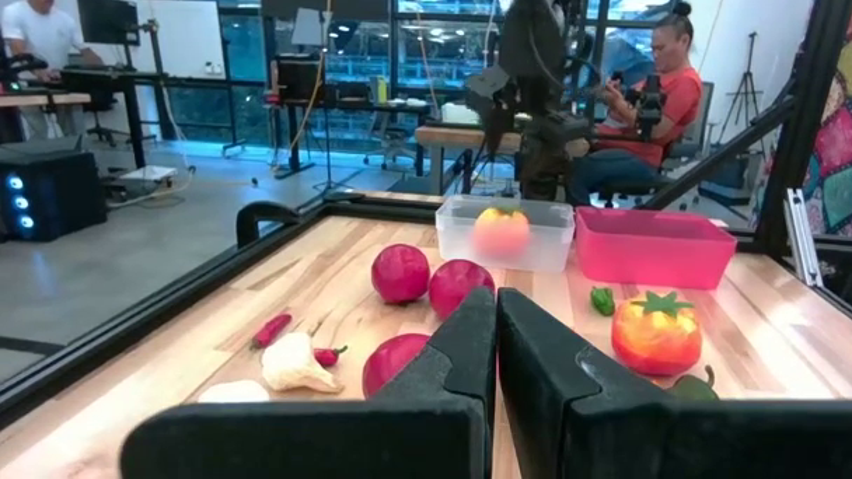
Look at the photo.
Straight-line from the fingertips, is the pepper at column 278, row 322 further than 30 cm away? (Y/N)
Y

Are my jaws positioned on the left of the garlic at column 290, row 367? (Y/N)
N

